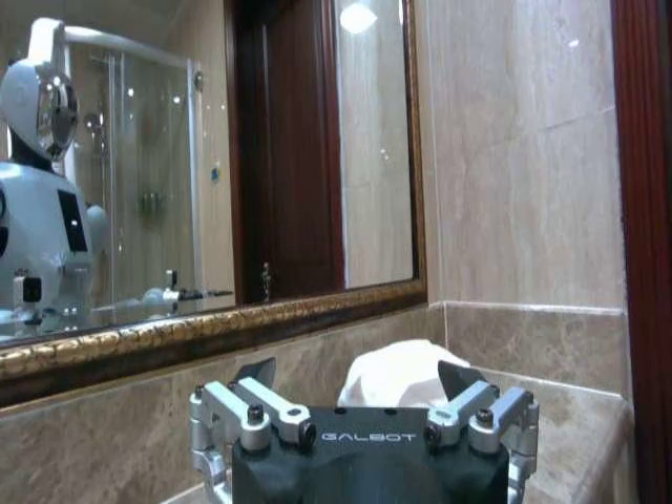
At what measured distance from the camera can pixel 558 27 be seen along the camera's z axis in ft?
2.357

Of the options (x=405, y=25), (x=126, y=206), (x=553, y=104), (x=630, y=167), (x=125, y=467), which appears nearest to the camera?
(x=125, y=467)

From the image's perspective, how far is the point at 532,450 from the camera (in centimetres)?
15.1

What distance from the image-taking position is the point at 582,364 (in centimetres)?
67.5

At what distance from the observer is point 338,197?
1.181 metres

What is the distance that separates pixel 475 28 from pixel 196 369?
0.850 metres

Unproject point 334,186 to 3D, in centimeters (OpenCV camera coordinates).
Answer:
(-2.3, -18.7, 119.3)

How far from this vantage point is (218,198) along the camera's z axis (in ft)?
5.950

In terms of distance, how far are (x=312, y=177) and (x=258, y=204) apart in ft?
1.300

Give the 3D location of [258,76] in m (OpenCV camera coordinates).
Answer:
(-0.409, -0.679, 1.697)

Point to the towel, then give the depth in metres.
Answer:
(394, 372), 0.494 metres

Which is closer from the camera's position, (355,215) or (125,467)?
(125,467)

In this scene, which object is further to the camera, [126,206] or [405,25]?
[126,206]

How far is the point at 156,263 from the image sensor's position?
7.782ft

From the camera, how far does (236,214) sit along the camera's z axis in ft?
5.393

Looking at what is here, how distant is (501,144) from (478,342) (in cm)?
35.8

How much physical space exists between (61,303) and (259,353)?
691mm

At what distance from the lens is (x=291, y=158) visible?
1522 mm
